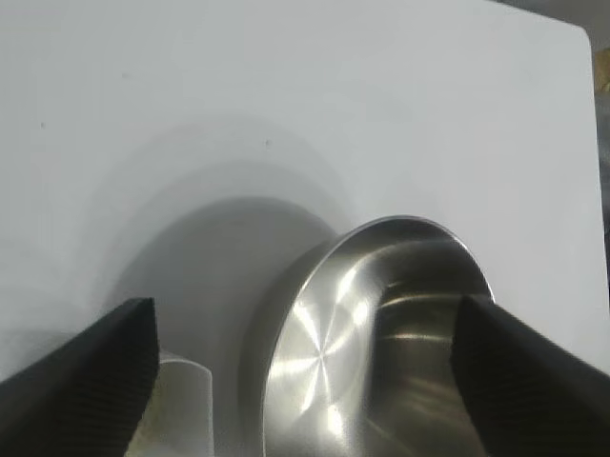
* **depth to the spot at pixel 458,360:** 0.121 metres
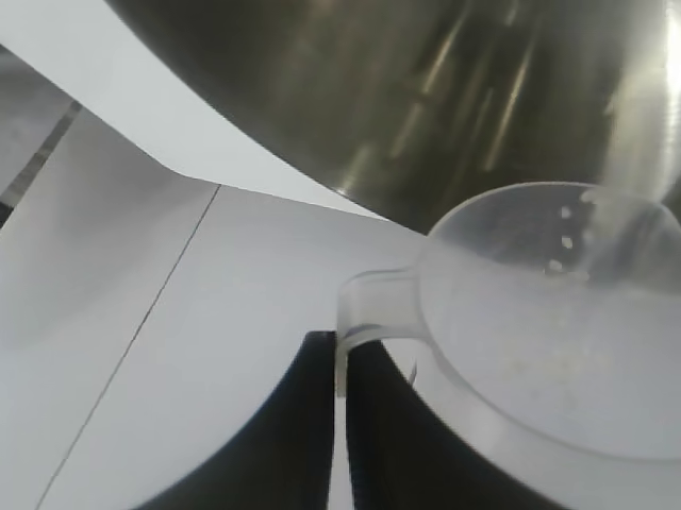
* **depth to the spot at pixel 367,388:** 0.093 metres
